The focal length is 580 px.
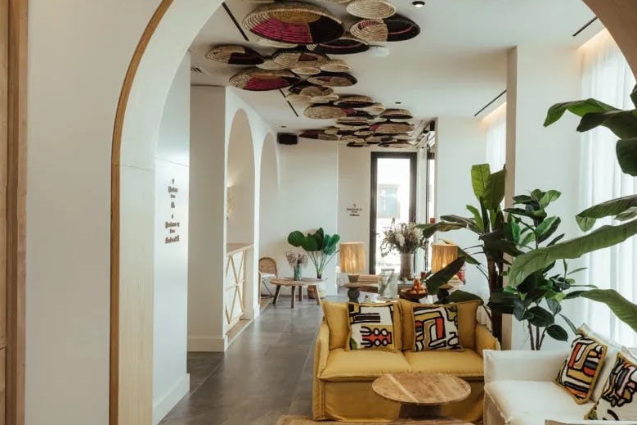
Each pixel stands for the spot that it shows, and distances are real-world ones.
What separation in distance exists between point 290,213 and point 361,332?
6.81 metres

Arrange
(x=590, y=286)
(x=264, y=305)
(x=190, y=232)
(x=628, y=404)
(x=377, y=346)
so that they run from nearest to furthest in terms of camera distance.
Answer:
(x=628, y=404), (x=590, y=286), (x=377, y=346), (x=190, y=232), (x=264, y=305)

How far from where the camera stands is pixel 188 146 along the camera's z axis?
5583mm

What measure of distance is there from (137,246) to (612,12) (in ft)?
6.19

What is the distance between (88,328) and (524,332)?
138 inches

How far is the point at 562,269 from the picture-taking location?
441cm

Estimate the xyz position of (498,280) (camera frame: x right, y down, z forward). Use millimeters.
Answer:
(1360, 513, 4292)

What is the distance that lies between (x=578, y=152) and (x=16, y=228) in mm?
4002

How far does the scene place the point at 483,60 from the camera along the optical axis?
17.0 ft

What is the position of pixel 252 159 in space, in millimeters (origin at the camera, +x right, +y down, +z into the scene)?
(-944, -774, 8561)

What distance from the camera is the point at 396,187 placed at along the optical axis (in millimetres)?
12766

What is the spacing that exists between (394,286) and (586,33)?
3.62 m

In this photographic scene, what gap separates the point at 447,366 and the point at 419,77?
9.95 feet

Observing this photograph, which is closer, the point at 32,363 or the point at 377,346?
the point at 32,363

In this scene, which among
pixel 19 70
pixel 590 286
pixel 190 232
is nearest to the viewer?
pixel 19 70

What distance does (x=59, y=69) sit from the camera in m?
1.99

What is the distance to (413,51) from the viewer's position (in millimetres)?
5065

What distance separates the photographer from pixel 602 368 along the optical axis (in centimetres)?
350

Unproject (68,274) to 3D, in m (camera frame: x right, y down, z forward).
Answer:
(-0.81, 0.20, 2.00)

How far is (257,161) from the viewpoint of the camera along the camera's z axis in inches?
342

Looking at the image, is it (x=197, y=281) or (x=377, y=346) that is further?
(x=197, y=281)

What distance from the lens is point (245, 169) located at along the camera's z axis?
338 inches

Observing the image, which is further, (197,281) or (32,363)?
(197,281)
